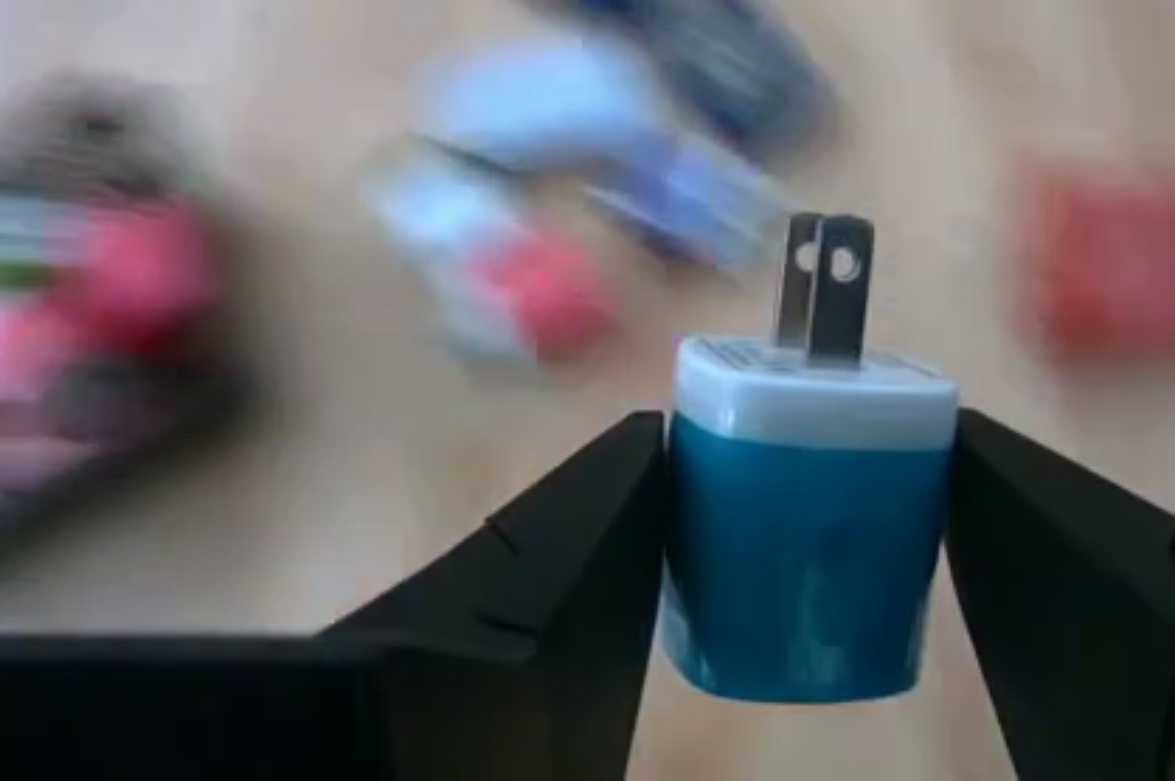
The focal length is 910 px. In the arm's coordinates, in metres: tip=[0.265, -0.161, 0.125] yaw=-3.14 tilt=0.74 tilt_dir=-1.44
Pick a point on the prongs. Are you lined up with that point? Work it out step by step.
Prongs: at (827, 290)
Spot straight below the gripper: (808, 442)
Gap right in the image ~ 0.003 m
Gap up in the image ~ 0.014 m
Image right, in the arm's axes = (cos(yaw), sin(yaw)) = (cos(-3.14), sin(-3.14)) = (-1.000, -0.002)
Image up, in the arm's axes = (-sin(yaw), cos(yaw)) = (0.002, -1.000)
Move = gap right * image right + gap up * image up = 0.003 * (-1.000, -0.002) + 0.014 * (0.002, -1.000) = (-0.003, -0.014) m
Target = tip + move = (0.265, -0.161) + (-0.003, -0.014) = (0.262, -0.175) m
Distance to move = sqrt((-0.003)**2 + (-0.014)**2) = 0.014 m
Lined up (within 0.02 m)? 0.014 < 0.02, so yes
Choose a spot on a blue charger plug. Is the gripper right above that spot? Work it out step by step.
Blue charger plug: at (808, 529)
Spot straight below the gripper: (808, 442)
Gap right in the image ~ 0.000 m
Gap up in the image ~ -0.012 m
Image right, in the arm's axes = (cos(yaw), sin(yaw)) = (cos(-3.14), sin(-3.14)) = (-1.000, -0.002)
Image up, in the arm's axes = (-sin(yaw), cos(yaw)) = (0.002, -1.000)
Move = gap right * image right + gap up * image up = 0.000 * (-1.000, -0.002) + (-0.012) * (0.002, -1.000) = (0.000, 0.012) m
Target = tip + move = (0.265, -0.161) + (0.000, 0.012) = (0.265, -0.149) m
Distance to move = sqrt(0.000**2 + 0.012**2) = 0.012 m
Lined up (within 0.02 m)? 0.012 < 0.02, so yes
